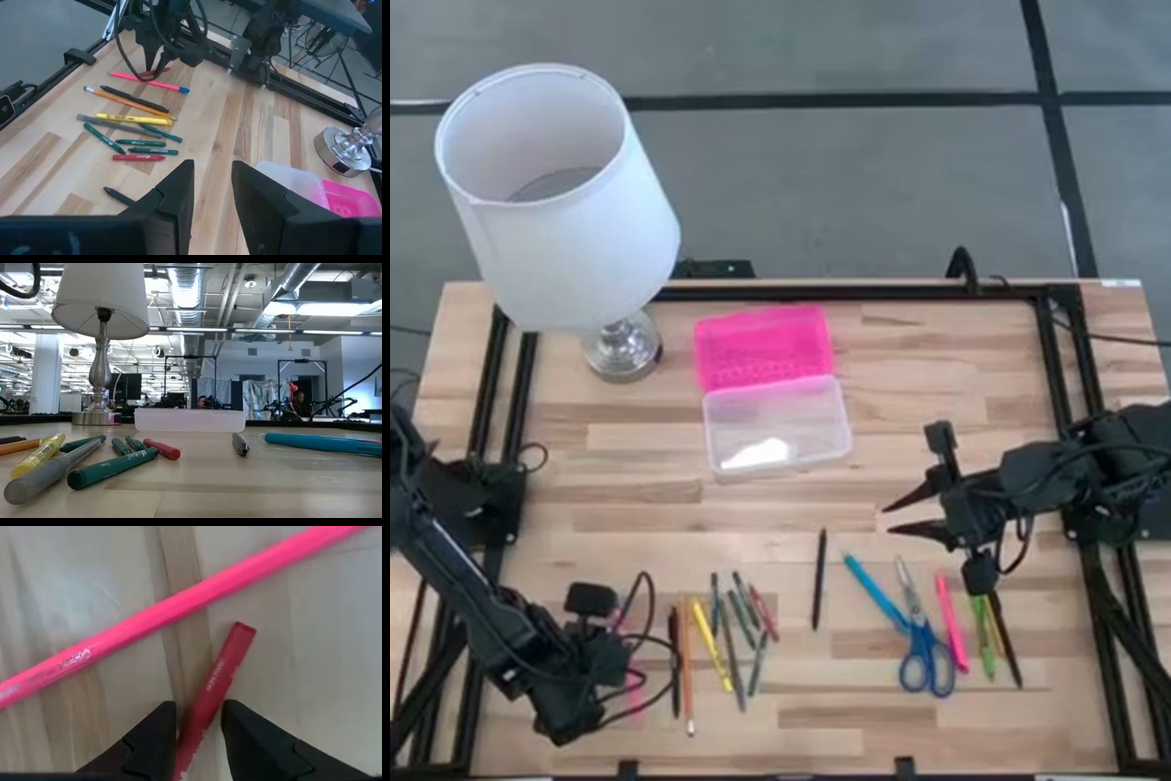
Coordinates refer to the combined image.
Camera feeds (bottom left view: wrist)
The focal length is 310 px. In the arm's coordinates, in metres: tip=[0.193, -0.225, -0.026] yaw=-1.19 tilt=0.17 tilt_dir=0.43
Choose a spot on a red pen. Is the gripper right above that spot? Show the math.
Red pen: pixel (227, 664)
Where the gripper would land: (202, 716)
Offset right in the image ≈ 0.005 m
Offset up in the image ≈ 0.022 m
Image right, in the arm's axes = (cos(yaw), sin(yaw)) = (cos(-1.19), sin(-1.19)) = (0.372, -0.928)
Image up, in the arm's axes = (-sin(yaw), cos(yaw)) = (0.928, 0.372)
Move = offset right · image right + offset up · image up = 0.005 · (0.372, -0.928) + 0.022 · (0.928, 0.372) = (0.022, 0.004) m
Target = tip + move = (0.193, -0.225) + (0.022, 0.004) = (0.215, -0.221) m
Length of the move = √(0.022² + 0.004²) = 0.022 m
Lined up (within 0.02 m)? 0.022 ≥ 0.02, so no
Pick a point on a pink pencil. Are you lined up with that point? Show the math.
Pink pencil: pixel (181, 596)
Where the gripper would land: (202, 716)
Offset right in the image ≈ -0.007 m
Offset up in the image ≈ 0.041 m
Image right, in the arm's axes = (cos(yaw), sin(yaw)) = (cos(-1.19), sin(-1.19)) = (0.372, -0.928)
Image up, in the arm's axes = (-sin(yaw), cos(yaw)) = (0.928, 0.372)
Move = offset right · image right + offset up · image up = -0.007 · (0.372, -0.928) + 0.041 · (0.928, 0.372) = (0.035, 0.022) m
Target = tip + move = (0.193, -0.225) + (0.035, 0.022) = (0.228, -0.203) m
Length of the move = √(0.035² + 0.022²) = 0.041 m
Lined up (within 0.02 m)? 0.041 ≥ 0.02, so no
